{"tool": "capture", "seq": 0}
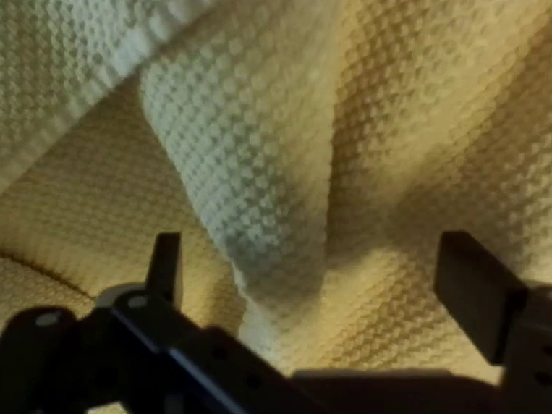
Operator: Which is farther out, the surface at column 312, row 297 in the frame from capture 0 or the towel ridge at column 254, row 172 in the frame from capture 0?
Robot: surface at column 312, row 297 in the frame from capture 0
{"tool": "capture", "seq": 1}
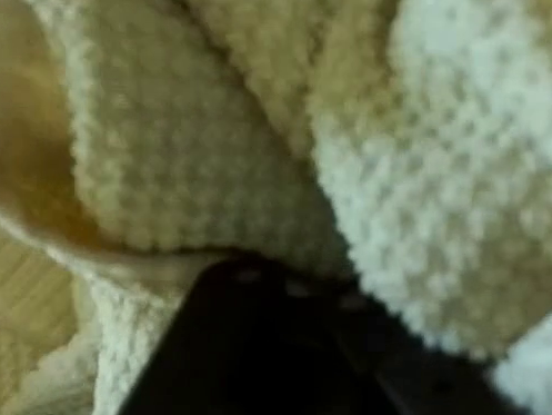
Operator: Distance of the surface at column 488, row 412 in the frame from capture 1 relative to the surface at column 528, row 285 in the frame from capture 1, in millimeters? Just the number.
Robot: 16
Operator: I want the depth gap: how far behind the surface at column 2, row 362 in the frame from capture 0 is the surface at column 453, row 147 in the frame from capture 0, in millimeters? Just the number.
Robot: 79
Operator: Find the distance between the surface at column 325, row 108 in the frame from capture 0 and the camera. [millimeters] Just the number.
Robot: 145
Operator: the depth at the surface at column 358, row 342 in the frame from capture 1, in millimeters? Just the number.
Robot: 110
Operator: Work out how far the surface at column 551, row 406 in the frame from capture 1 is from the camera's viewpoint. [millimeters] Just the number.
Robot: 88
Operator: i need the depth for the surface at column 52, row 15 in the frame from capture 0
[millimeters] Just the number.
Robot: 142
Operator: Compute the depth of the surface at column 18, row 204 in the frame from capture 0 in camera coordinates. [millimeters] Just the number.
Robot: 192
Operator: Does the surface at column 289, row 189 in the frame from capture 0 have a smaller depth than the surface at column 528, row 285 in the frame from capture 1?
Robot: Nope.
